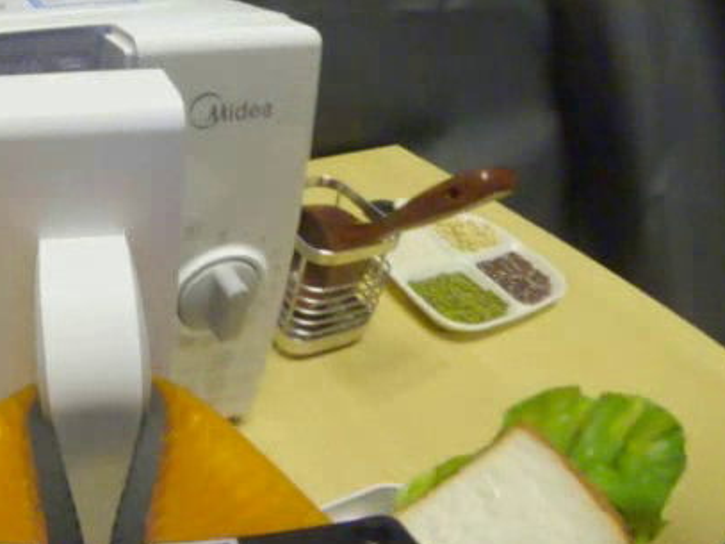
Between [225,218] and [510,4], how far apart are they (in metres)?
0.748

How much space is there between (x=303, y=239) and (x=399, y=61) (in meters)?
0.462

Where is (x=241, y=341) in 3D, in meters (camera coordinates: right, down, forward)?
(-0.059, 0.040, 0.288)

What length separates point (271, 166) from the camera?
0.221 m

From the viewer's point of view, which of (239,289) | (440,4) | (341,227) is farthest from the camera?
(440,4)

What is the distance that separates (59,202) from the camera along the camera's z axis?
0.112m

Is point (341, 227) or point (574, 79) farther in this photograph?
point (574, 79)

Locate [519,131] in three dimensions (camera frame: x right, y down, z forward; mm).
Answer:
(263, -225, 869)

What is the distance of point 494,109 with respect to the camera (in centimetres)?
83.6

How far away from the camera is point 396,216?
340mm

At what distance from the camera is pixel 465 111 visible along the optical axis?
812 mm

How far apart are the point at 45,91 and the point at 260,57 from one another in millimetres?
99

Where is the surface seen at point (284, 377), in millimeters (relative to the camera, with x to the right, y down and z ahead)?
(-50, 84, 399)

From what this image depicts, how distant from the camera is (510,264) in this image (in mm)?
546

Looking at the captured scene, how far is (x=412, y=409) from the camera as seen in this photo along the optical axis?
399 millimetres

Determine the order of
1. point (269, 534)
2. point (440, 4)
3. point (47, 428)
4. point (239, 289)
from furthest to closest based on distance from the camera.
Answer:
point (440, 4), point (239, 289), point (47, 428), point (269, 534)

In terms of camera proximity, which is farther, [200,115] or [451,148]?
[451,148]

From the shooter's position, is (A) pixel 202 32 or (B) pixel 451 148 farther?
(B) pixel 451 148

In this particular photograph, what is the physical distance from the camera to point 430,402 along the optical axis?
40.9 centimetres

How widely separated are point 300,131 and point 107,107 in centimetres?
11.8

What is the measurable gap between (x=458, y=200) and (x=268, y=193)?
117mm

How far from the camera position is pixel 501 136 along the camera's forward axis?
85.8 cm

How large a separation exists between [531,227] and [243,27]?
51.3 cm
